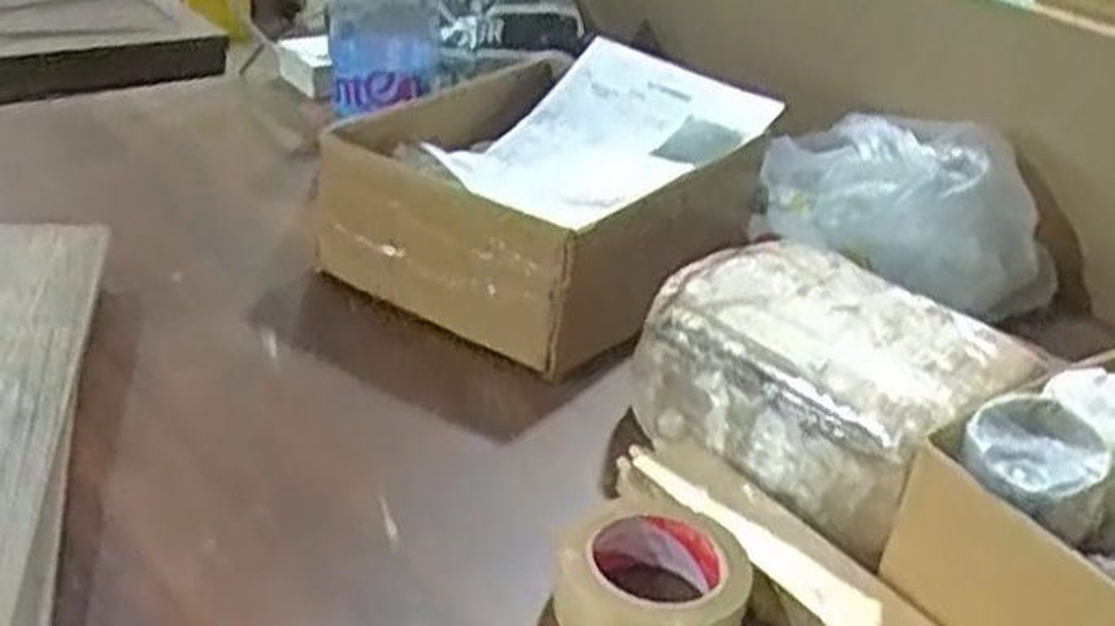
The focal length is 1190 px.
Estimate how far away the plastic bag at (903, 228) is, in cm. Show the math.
Edges: (761, 166), (1057, 279)
Physical span: about 26.8 cm
Span in the image = sqrt((1057 - 761)^2 + (279 - 166)^2) = 317 px
Distance = focal length * physical span / span in the image = 1190 * 26.8 / 317 = 100.6 cm
